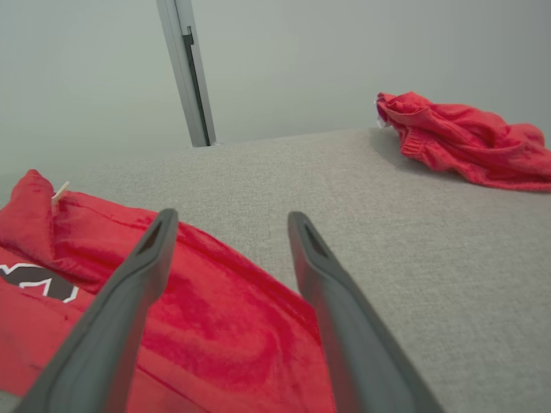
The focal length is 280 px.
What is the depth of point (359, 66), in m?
0.587
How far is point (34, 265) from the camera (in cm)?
17.6
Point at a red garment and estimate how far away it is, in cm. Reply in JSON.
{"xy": [458, 138], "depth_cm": 24.8}
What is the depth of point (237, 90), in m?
0.627
